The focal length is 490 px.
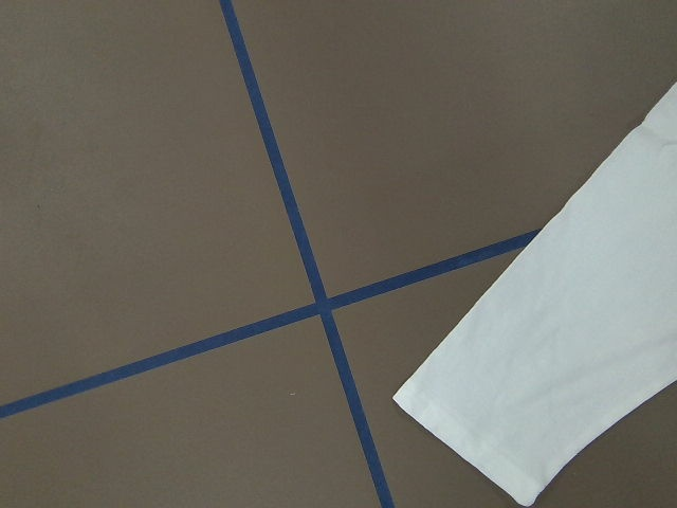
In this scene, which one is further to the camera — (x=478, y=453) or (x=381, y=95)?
(x=381, y=95)

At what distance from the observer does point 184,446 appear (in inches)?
15.65

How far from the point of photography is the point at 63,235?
1.364 feet

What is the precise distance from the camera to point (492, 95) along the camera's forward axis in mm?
404

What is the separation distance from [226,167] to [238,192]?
0.023 meters

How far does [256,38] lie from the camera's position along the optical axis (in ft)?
1.377

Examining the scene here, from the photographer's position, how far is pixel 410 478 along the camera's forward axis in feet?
1.265

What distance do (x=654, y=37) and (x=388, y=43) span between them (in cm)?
21.7

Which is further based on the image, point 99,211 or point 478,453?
point 99,211

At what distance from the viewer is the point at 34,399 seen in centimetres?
40.7

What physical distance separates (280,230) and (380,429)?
0.179m

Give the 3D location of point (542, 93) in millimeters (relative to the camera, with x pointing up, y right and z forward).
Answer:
(134, 166, 402)

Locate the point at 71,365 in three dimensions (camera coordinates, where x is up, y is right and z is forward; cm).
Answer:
(-9.0, -22.2, 40.7)

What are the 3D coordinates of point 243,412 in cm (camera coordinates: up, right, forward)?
(-12.5, -7.7, 39.7)

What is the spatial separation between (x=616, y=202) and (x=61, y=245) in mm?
457

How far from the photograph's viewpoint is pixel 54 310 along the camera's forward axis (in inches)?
16.20

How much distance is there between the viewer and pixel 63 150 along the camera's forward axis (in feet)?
1.383

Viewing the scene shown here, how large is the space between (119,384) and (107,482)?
0.079 m

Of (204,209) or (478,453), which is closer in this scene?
(478,453)

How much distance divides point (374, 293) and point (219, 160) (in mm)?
171

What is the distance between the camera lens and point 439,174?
0.402 meters
